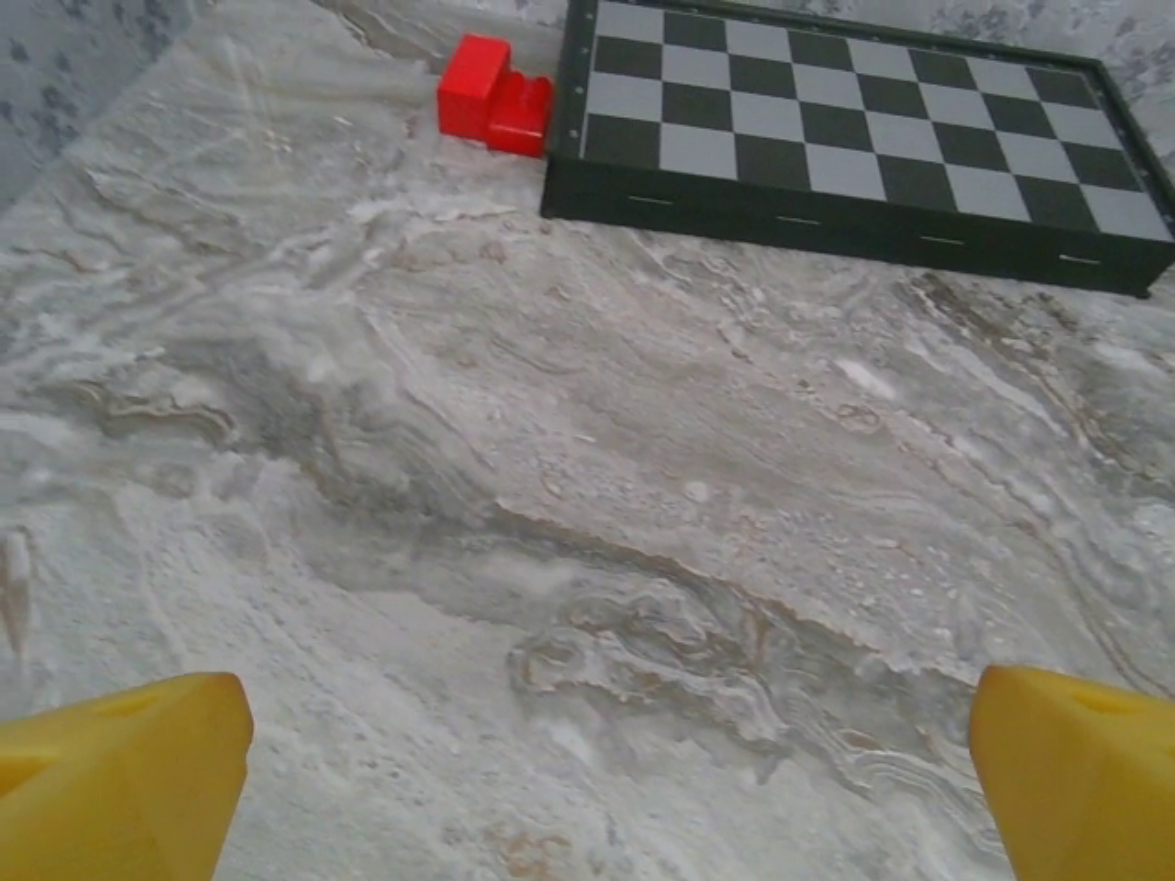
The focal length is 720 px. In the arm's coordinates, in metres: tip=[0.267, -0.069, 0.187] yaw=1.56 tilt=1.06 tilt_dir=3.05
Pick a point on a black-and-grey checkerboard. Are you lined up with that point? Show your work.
Black-and-grey checkerboard: pixel (694, 92)
Spot straight below the gripper: (530, 847)
Offset right in the image ≈ 0.066 m
Offset up in the image ≈ 0.368 m
Image right, in the arm's axes = (cos(yaw), sin(yaw)) = (cos(1.56), sin(1.56)) = (0.011, 1.000)
Image up, in the arm's axes = (-sin(yaw), cos(yaw)) = (-1.000, 0.011)
Move = offset right × image right + offset up × image up = 0.066 × (0.011, 1.000) + 0.368 × (-1.000, 0.011) = (-0.367, 0.070) m
Goal = tip + move = (0.267, -0.069) + (-0.367, 0.070) = (-0.100, 0.001) m
Length of the move = √((-0.367)² + 0.070²) = 0.374 m
Lined up (within 0.02 m)? 0.374 ≥ 0.02, so no
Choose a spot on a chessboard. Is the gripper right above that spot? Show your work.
Chessboard: pixel (720, 120)
Spot straight below the gripper: (530, 847)
Offset right in the image ≈ 0.079 m
Offset up in the image ≈ 0.344 m
Image right, in the arm's axes = (cos(yaw), sin(yaw)) = (cos(1.56), sin(1.56)) = (0.011, 1.000)
Image up, in the arm's axes = (-sin(yaw), cos(yaw)) = (-1.000, 0.011)
Move = offset right × image right + offset up × image up = 0.079 × (0.011, 1.000) + 0.344 × (-1.000, 0.011) = (-0.343, 0.083) m
Goal = tip + move = (0.267, -0.069) + (-0.343, 0.083) = (-0.076, 0.014) m
Length of the move = √((-0.343)² + 0.083²) = 0.353 m
Lined up (within 0.02 m)? 0.353 ≥ 0.02, so no
